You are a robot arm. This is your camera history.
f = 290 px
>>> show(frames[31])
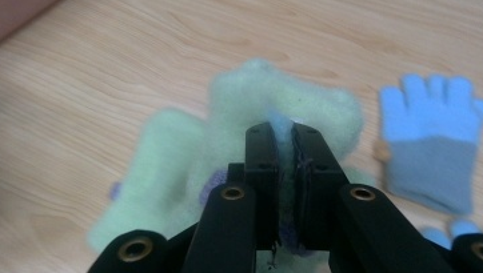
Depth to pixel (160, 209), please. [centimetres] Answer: 19 centimeters.
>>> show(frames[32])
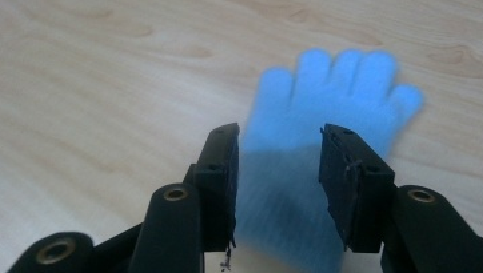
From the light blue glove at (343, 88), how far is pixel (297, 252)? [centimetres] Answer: 9 centimeters.
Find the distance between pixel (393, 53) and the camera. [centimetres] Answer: 18 centimeters.
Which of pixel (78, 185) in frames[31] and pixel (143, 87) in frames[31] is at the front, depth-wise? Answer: Pixel (78, 185) in frames[31].
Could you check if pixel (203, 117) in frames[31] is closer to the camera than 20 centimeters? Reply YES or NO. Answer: NO.
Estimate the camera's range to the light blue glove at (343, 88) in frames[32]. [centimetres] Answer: 16 centimeters.
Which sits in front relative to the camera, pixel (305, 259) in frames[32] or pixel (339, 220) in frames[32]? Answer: Pixel (339, 220) in frames[32].
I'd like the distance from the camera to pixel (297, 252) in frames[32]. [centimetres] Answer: 12 centimeters.
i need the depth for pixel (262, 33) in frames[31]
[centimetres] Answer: 30 centimeters.
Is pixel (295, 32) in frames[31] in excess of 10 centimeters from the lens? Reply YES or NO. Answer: YES.
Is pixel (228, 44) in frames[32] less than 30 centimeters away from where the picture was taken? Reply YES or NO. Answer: YES.
